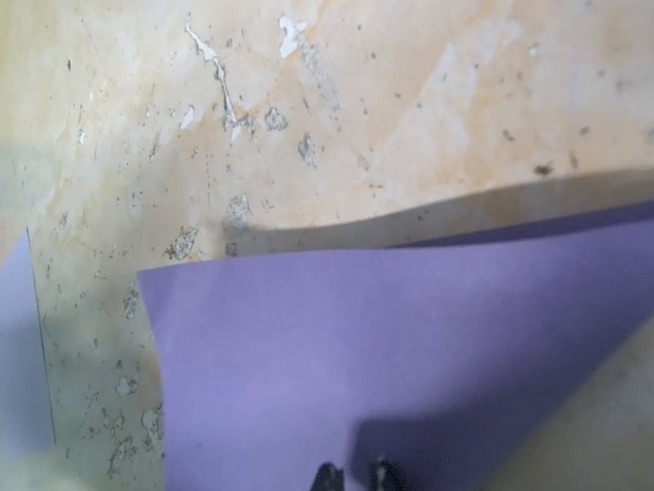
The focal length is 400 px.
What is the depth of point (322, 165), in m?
0.112
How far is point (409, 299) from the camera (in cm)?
9.0
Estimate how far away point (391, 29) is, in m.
0.098
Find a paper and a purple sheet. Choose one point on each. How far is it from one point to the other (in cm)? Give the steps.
Paper: pixel (12, 300), depth ~ 32.4 cm
Purple sheet: pixel (410, 354), depth ~ 9.0 cm
Offset in the image plane ~ 28.7 cm
Depth offset = 32.4 - 9.0 = 23.4 cm
Total distance = sqrt(offset in the image plane**2 + depth offset**2) = sqrt(28.7**2 + 23.4**2) = 37.0 cm
